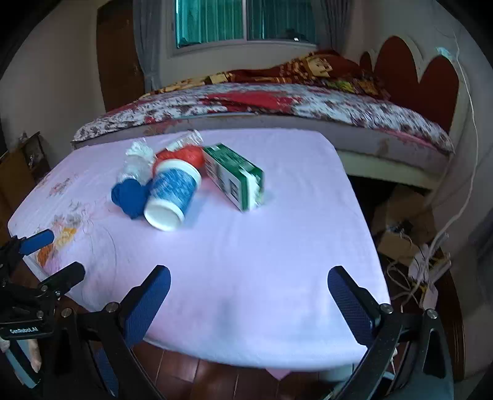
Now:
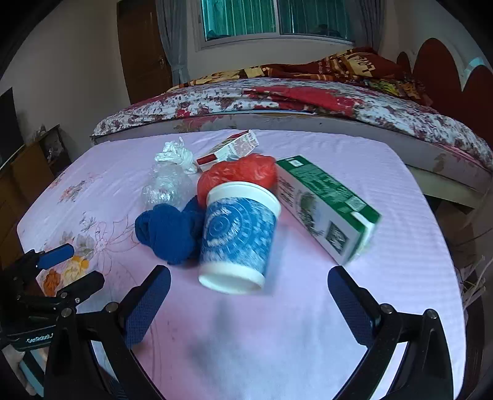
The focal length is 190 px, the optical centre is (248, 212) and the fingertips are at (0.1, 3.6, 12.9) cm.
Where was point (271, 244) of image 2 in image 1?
[190, 196]
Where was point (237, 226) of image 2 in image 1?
[167, 182]
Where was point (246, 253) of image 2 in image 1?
[169, 195]
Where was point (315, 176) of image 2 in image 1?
[224, 154]
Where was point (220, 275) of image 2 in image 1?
[154, 206]
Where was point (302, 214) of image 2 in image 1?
[218, 181]
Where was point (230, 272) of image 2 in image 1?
[159, 204]
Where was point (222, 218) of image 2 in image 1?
[160, 179]
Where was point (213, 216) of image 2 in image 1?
[156, 180]
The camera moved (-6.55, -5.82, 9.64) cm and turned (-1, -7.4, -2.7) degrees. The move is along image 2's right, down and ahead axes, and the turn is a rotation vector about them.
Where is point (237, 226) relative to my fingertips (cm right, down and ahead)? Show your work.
In image 1: (167, 182)
Lens distortion: too large to triangulate
Depth by eye ≈ 14.4 cm
Right of the camera = (x − centre x) × depth / focal length = (237 − 248) × 14.4 / 190 = -0.8 cm
Down from the camera = (y − centre y) × depth / focal length = (226 − 212) × 14.4 / 190 = 1.1 cm
From the fingertips = (right, down, depth) − fingertips = (-0.8, 1.1, 14.4) − (0.1, 3.6, 12.9) = (-0.9, -2.5, 1.5) cm
Between the fingers? no
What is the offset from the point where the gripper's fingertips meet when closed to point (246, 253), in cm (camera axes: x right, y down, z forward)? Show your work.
In image 1: (169, 195)
Lens distortion: small
Without the rotation = (169, 195) rotated by (1, 7.4, 2.7) degrees = (197, 189)
Shift in y = 189 − 253 = -64 px
Pixels from centre = 189 − 212 = -23 px
Depth = (focal length × move down − pixels from centre × move ahead) / shift = (190 × (-5.82) − (-23) × 9.64) / (-64) = (-1105.8 − (-221.72)) / (-64) = -884.08 / (-64) = 13.8 cm
Right of the camera = (x − centre x) × depth / focal length = (246 − 248) × 13.8 / 190 = -0.1 cm
Down from the camera = (y − centre y) × depth / focal length = (253 − 212) × 13.8 / 190 = 3.0 cm
From the fingertips = (right, down, depth) − fingertips = (-0.1, 3.0, 13.8) − (0.1, 3.6, 12.9) = (-0.2, -0.6, 0.9) cm
Between the fingers? maybe
